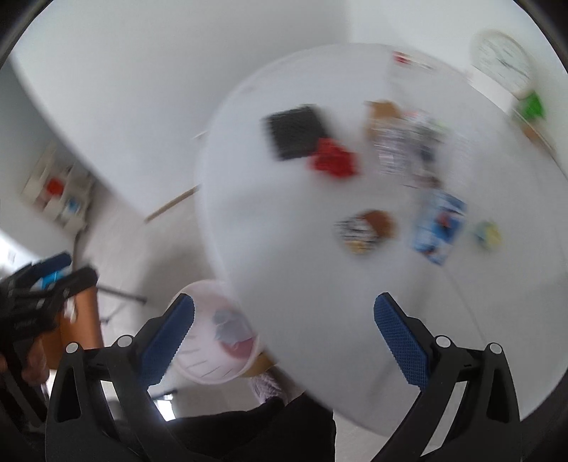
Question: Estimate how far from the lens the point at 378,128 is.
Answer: Around 0.255 m

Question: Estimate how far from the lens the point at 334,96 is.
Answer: Around 0.401 m

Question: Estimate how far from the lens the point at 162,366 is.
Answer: Around 0.066 m

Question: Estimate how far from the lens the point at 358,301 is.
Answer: Around 0.225 m

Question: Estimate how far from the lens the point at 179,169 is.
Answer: Around 1.157 m

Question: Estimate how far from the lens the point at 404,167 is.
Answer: Around 0.235 m

